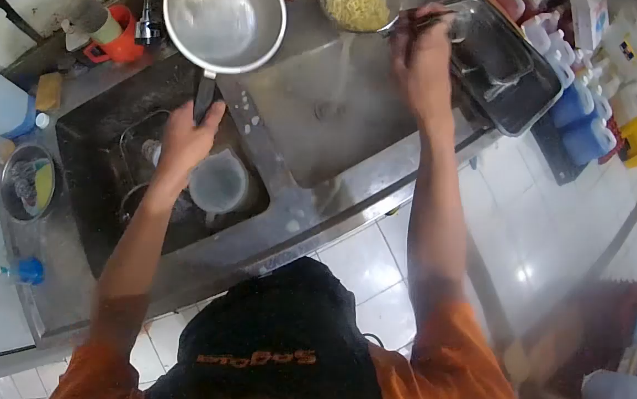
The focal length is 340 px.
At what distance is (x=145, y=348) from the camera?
1.465 meters

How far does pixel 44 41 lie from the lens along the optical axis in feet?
1.935

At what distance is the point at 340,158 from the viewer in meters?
0.702

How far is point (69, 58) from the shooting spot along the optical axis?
2.160ft

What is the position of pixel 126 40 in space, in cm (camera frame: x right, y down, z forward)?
(-44.9, -37.2, 64.9)

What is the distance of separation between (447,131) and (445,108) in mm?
28

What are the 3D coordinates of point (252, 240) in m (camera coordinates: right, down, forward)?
(-0.131, 0.084, 0.678)

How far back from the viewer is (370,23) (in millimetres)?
499

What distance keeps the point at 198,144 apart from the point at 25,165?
2.012 feet

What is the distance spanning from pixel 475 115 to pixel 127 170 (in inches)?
41.15

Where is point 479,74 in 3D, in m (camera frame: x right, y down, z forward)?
(0.411, -0.280, 0.733)

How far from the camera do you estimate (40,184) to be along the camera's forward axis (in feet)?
2.062

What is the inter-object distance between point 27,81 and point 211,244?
69.8cm

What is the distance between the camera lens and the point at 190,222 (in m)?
0.955

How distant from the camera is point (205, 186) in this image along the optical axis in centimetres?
76.7

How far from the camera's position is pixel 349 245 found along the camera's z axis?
1.439 meters
